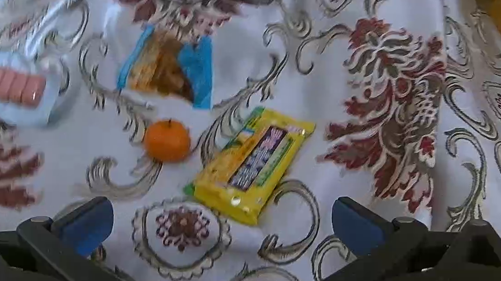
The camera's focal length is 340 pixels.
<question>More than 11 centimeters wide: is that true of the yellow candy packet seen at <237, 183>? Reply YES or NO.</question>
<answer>NO.</answer>
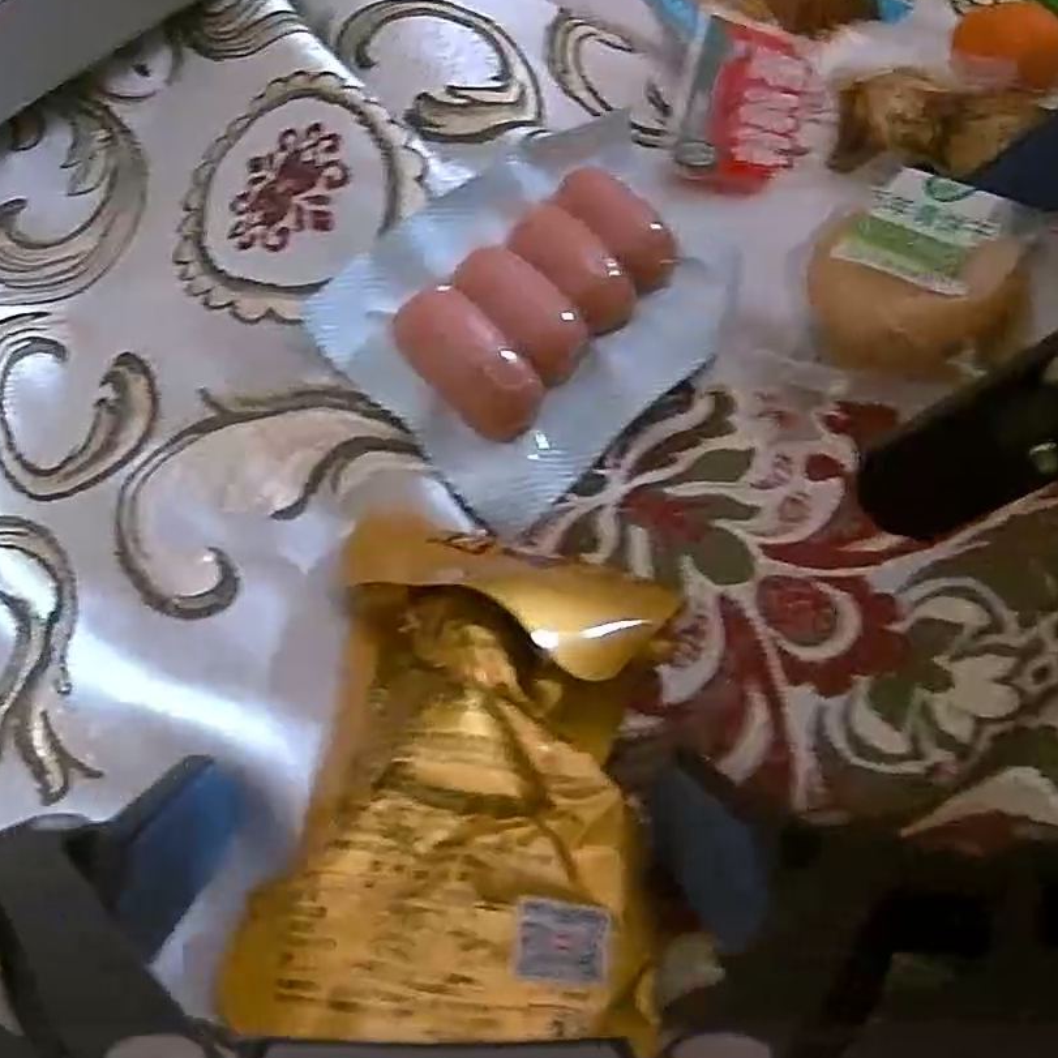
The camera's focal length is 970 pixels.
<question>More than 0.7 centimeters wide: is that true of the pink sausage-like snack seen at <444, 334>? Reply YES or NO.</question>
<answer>YES.</answer>
